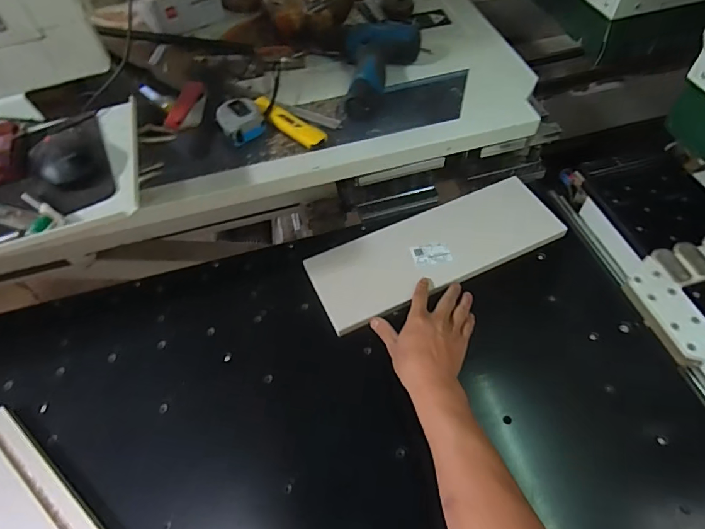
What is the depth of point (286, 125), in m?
0.65
